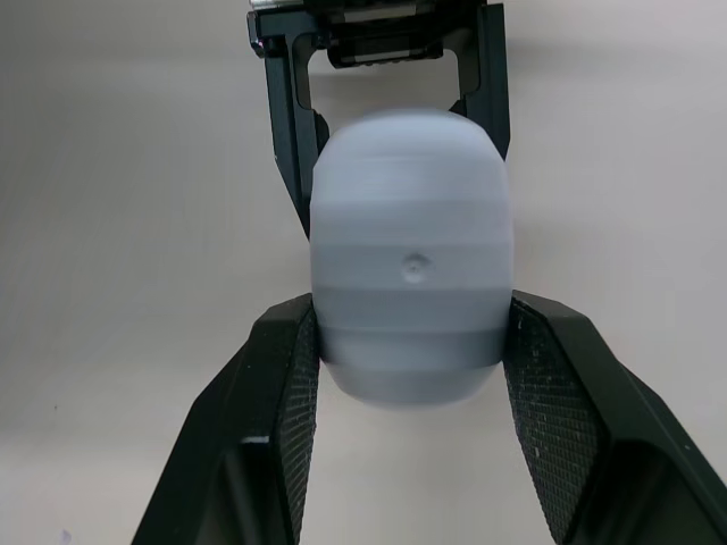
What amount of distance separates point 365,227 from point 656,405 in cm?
5.3

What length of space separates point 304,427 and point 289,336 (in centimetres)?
1.5

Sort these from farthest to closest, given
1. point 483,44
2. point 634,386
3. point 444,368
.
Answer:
point 483,44
point 444,368
point 634,386

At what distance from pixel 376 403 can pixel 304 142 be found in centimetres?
7.8

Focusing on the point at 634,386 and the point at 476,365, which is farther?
the point at 476,365

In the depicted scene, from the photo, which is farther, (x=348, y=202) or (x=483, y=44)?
(x=483, y=44)

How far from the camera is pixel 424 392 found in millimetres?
87

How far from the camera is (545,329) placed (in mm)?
73

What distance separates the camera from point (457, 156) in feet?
0.269

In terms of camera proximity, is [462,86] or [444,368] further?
[462,86]

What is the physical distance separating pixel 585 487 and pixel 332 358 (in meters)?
0.049

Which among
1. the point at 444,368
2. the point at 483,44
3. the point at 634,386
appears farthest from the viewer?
the point at 483,44

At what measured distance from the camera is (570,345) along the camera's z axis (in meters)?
0.068

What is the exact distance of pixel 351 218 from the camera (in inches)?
3.25

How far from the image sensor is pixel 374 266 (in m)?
0.083

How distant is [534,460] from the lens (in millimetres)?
78

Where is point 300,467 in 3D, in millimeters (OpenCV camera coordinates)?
(-11, 31, 71)

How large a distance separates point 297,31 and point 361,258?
0.078m

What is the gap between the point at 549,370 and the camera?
0.071m

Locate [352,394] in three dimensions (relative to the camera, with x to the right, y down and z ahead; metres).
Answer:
(-0.003, 0.025, 0.091)

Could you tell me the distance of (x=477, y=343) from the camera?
0.280 ft

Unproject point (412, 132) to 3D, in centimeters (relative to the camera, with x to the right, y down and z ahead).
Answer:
(0.9, -2.7, 8.4)
